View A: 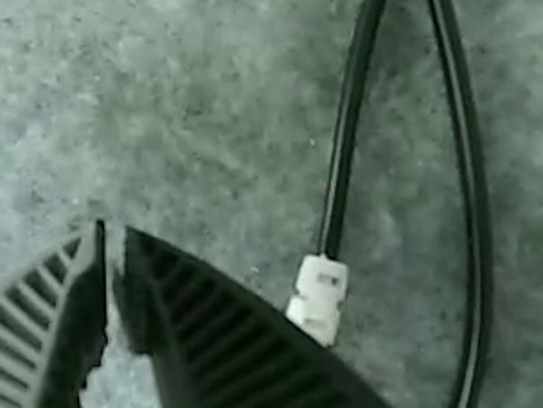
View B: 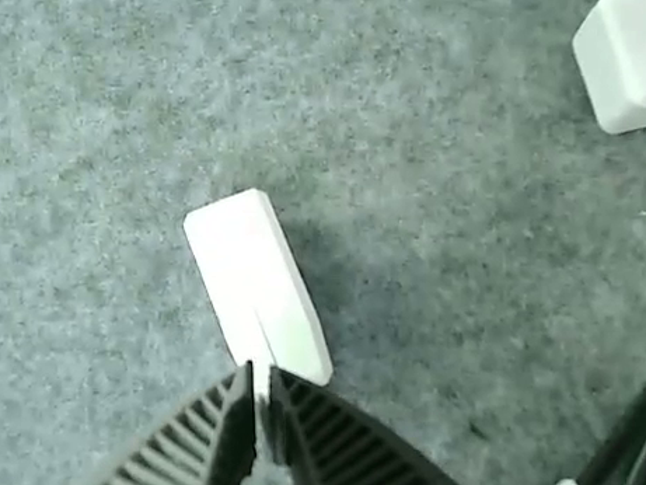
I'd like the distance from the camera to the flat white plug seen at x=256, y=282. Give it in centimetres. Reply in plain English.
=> It's roughly 15.0 centimetres from the lens.
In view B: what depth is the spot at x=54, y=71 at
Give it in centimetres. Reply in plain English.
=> The depth is 19.5 centimetres.
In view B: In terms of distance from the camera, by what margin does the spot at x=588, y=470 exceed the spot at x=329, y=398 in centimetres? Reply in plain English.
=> Depth difference is 4.6 centimetres.
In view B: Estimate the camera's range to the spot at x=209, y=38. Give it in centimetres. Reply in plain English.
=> About 19.0 centimetres from the camera.
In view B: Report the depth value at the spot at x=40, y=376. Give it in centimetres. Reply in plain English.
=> Depth: 17.7 centimetres.
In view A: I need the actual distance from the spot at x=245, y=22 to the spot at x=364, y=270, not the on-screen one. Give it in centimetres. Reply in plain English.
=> 4.8 centimetres
